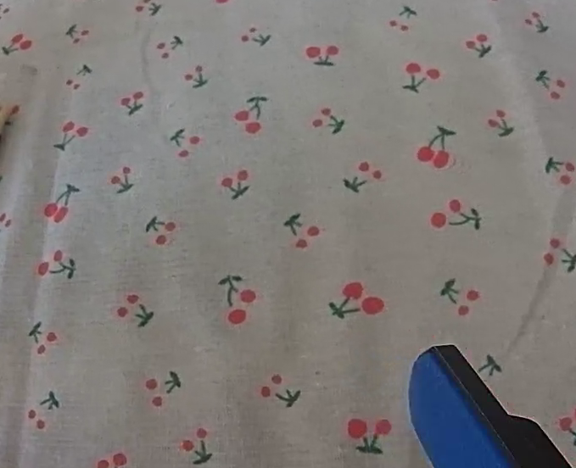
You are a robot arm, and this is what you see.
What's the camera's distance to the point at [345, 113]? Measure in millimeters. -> 243 mm
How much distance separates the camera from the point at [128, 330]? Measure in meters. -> 0.218 m
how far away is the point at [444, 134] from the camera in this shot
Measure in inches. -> 9.1 in
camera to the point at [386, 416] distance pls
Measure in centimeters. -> 19.2 cm
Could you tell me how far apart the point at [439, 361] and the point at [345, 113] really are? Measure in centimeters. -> 15.1 cm
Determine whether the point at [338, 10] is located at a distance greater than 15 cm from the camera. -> Yes
